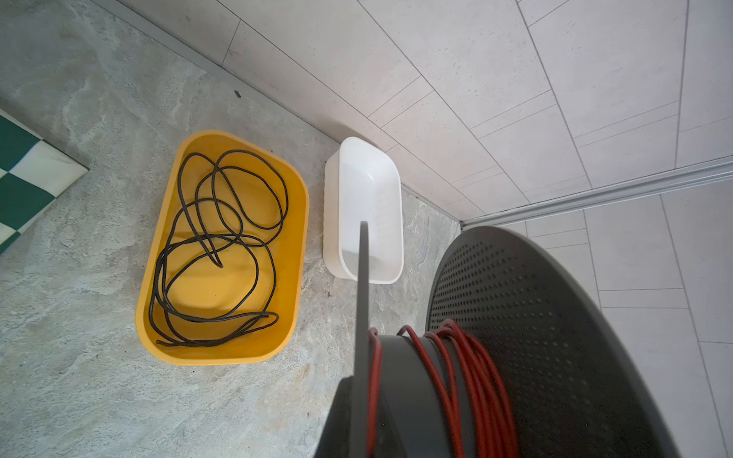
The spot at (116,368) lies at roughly 261 mm from the camera.
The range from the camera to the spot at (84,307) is 253 mm.
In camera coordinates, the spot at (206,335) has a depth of 313 mm.
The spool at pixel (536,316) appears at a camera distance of 89 mm.
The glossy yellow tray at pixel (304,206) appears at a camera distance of 372 mm.
